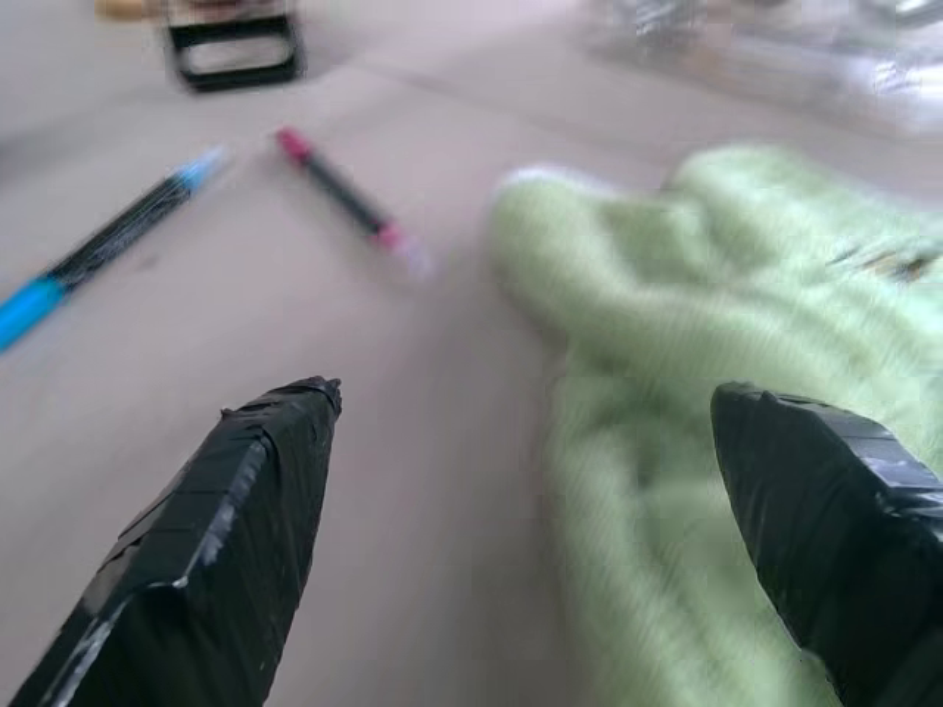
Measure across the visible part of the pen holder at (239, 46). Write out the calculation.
True size: about 7.9 cm
Endpoints: (168, 46), (302, 46)
Apparent size = 302 - 168 = 134 px
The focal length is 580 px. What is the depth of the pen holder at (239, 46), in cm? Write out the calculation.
Distance from the camera = focal length * true size / apparent size = 580 * 7.9 / 134 = 34.2 cm
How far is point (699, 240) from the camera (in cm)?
20.3
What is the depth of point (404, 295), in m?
0.204
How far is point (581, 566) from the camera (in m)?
0.120
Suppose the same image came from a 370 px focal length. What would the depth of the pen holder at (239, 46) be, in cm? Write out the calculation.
Distance from the camera = focal length * true size / apparent size = 370 * 7.9 / 134 = 21.8 cm
